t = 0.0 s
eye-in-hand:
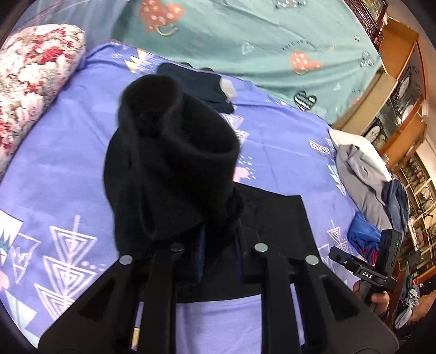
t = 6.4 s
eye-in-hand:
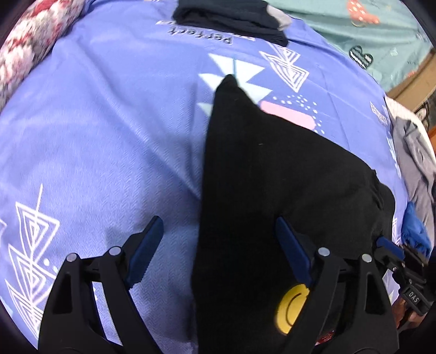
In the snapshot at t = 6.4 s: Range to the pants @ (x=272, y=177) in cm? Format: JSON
{"value_cm": 12.7}
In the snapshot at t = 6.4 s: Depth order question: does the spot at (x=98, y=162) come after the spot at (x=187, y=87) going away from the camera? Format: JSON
{"value": false}
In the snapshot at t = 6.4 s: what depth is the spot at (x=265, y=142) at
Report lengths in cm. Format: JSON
{"value_cm": 13.6}
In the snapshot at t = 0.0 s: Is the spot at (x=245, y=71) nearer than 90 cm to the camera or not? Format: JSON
{"value": true}
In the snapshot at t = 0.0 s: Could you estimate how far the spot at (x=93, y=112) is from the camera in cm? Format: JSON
{"value_cm": 28.9}
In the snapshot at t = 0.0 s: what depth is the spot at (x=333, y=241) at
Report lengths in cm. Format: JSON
{"value_cm": 35.5}
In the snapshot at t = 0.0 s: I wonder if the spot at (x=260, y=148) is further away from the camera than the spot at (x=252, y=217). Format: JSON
{"value": true}
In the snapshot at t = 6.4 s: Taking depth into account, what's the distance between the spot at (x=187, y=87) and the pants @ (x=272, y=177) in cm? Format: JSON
{"value_cm": 13.7}
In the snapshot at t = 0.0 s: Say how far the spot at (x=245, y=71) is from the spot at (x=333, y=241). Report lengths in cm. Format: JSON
{"value_cm": 64.7}
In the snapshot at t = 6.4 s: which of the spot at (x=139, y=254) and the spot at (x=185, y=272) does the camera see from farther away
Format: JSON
{"value": "spot at (x=185, y=272)"}
